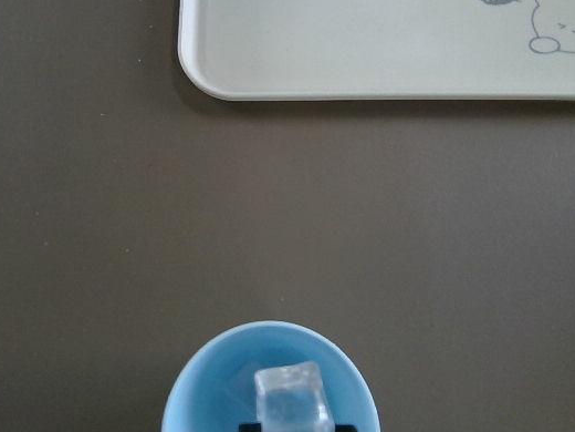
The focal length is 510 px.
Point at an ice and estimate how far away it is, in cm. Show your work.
Location: (291, 401)
Edge pixels: (257, 412), (325, 400)
Size in pixels = sqrt((325 - 257)**2 + (412 - 400)**2) = 69 px
Actual size ~ 2.3 cm
Depth = focal length * actual size / size in pixels = 510 * 2.3 / 69 = 17.0 cm
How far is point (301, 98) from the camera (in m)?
0.301
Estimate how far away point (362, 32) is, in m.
0.323
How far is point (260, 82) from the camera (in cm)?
31.2
